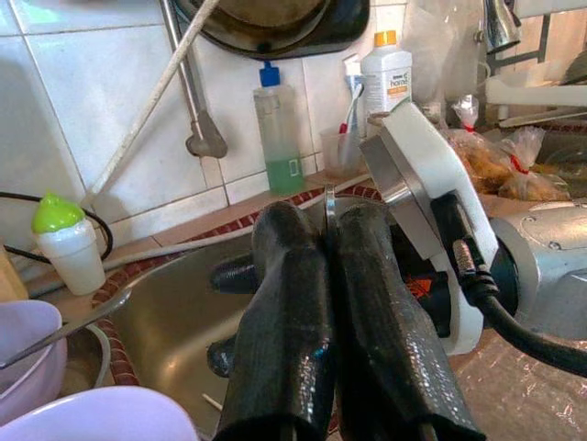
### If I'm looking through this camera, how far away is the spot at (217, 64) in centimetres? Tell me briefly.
56.0 cm.

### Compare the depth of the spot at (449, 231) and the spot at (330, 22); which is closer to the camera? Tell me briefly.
The spot at (449, 231) is the nearer one.

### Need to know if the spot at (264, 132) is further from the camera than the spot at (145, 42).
Yes

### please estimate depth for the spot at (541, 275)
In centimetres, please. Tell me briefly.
15.2 cm.

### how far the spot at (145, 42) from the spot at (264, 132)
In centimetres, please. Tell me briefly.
My estimate is 20.8 cm.

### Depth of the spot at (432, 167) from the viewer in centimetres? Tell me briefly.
Around 11.9 cm.

